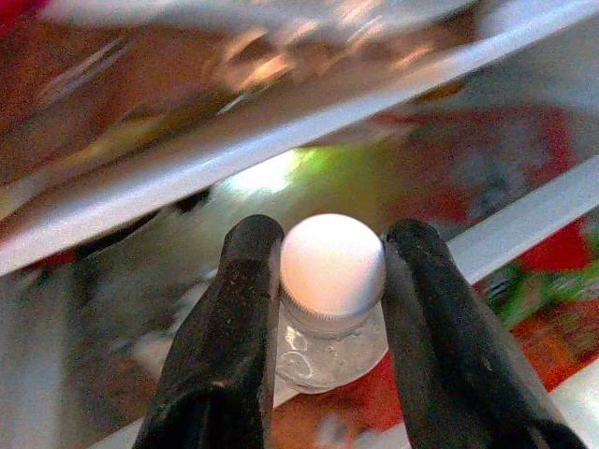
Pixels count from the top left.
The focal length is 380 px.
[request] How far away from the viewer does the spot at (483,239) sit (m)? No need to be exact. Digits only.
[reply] 0.19
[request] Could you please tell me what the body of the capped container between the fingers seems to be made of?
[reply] Clear plastic or glass
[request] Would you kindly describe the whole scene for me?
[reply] Two dark gripper fingers are positioned on either side of a small clear container with a round white top. Behind them, pale bars that look like shelf edges run diagonally across the view. The background is blurry, with patches of red, green and brown and a bright glow near the middle.
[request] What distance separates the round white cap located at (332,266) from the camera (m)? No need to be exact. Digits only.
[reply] 0.09
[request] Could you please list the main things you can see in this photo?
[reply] I can see two dark gripper fingers, a small clear container with a white cap, pale shelf-like bars, and blurry red and green items in the background.
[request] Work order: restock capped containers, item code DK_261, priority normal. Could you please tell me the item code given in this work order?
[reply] DK_261
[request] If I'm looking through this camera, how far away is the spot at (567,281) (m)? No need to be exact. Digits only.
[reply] 0.25
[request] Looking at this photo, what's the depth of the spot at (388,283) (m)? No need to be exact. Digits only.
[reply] 0.09
